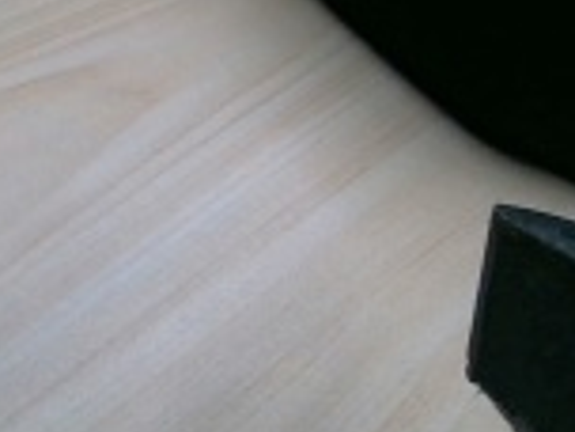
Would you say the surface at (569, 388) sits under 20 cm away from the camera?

Yes.

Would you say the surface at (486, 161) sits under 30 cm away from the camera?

Yes.

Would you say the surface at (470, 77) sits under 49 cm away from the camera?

Yes.

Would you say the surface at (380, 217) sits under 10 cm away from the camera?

No.

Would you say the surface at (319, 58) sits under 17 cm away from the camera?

No.

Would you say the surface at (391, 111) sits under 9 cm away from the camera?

No.

